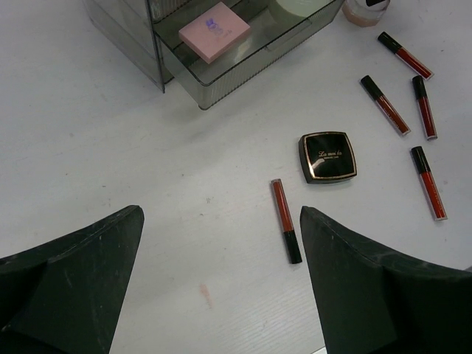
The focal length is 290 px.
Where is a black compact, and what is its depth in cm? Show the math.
Position in the image: (327, 155)
Endpoints: (300, 161), (353, 153)
Span in pixels = √((353 - 300)² + (161 - 153)²) = 54 px
True span ≈ 7.1 cm
Depth = focal length × true span / span in pixels = 290 × 7.1 / 54 = 38.1 cm
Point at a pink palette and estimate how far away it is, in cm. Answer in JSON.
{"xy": [215, 31], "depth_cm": 34.8}
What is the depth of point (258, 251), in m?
0.344
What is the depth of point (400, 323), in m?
0.062
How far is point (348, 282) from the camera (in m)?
0.088
